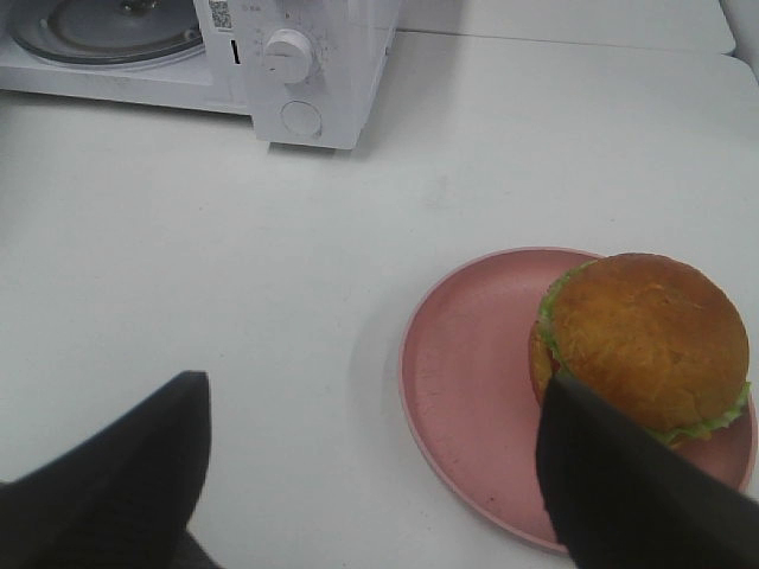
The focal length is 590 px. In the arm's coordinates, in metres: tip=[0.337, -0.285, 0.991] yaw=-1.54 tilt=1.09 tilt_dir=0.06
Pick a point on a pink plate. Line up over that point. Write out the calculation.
Pink plate: pixel (463, 391)
Where the gripper would land: below the picture
Error right in the picture ≈ 0.048 m
Error up in the picture ≈ 0.130 m
Picture right, in the arm's axes = (cos(yaw), sin(yaw)) = (cos(-1.54), sin(-1.54)) = (0.031, -1.000)
Picture up, in the arm's axes = (-sin(yaw), cos(yaw)) = (1.000, 0.031)
Move = error right * picture right + error up * picture up = 0.048 * (0.031, -1.000) + 0.130 * (1.000, 0.031) = (0.131, -0.044) m
Goal = tip + move = (0.337, -0.285) + (0.131, -0.044) = (0.468, -0.329) m
Distance to move = sqrt(0.131^2 + (-0.044)^2) = 0.138 m
Lined up before moving (within 0.02 m)? 0.138 >= 0.02, so no
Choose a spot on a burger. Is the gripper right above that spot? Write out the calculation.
Burger: pixel (639, 345)
Where the gripper would land: below the picture
Error right in the picture ≈ 0.119 m
Error up in the picture ≈ 0.097 m
Picture right, in the arm's axes = (cos(yaw), sin(yaw)) = (cos(-1.54), sin(-1.54)) = (0.031, -1.000)
Picture up, in the arm's axes = (-sin(yaw), cos(yaw)) = (1.000, 0.031)
Move = error right * picture right + error up * picture up = 0.119 * (0.031, -1.000) + 0.097 * (1.000, 0.031) = (0.101, -0.116) m
Goal = tip + move = (0.337, -0.285) + (0.101, -0.116) = (0.438, -0.401) m
Distance to move = sqrt(0.101^2 + (-0.116)^2) = 0.154 m
Lined up (within 0.02 m)? 0.154 >= 0.02, so no
